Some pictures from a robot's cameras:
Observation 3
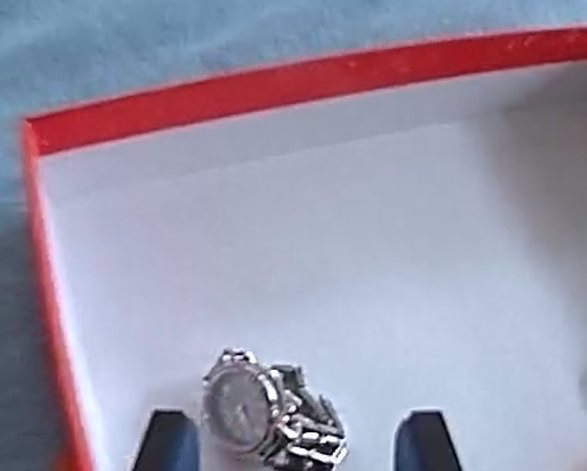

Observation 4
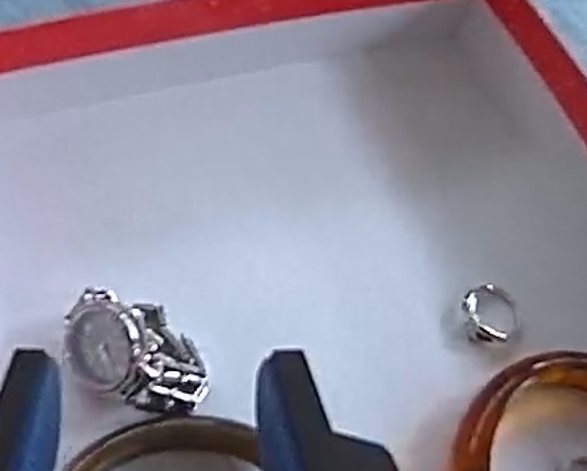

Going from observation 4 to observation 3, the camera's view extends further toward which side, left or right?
left
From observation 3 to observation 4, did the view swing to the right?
yes
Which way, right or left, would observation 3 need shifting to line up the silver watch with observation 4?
left
